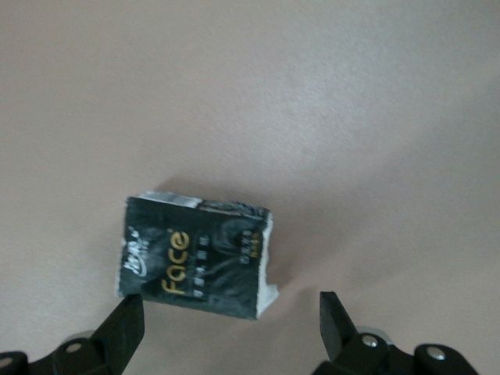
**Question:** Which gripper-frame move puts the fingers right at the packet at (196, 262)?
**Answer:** 1.4 cm to the left / 3.0 cm up / 2.5 cm back

